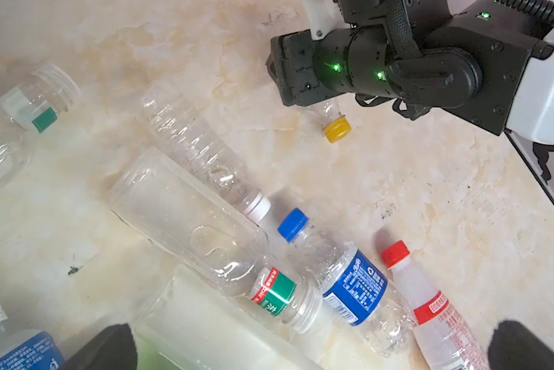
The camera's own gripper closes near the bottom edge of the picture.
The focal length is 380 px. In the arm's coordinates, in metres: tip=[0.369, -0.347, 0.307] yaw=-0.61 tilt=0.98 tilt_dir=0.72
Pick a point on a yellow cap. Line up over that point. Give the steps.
Yellow cap: at (339, 131)
Where the gripper would land: (200, 343)
Gap right in the image: about 0.139 m
Gap up in the image: about 0.207 m
Image right, in the arm's axes = (cos(yaw), sin(yaw)) = (cos(-0.61), sin(-0.61)) = (0.820, -0.573)
Image up, in the arm's axes = (-sin(yaw), cos(yaw)) = (0.573, 0.820)
Move = gap right * image right + gap up * image up = 0.139 * (0.820, -0.573) + 0.207 * (0.573, 0.820) = (0.233, 0.090) m
Goal = tip + move = (0.369, -0.347) + (0.233, 0.090) = (0.602, -0.257) m
Distance to move = sqrt(0.233^2 + 0.090^2) = 0.250 m
Lined up already (within 0.02 m)? 0.250 >= 0.02, so no
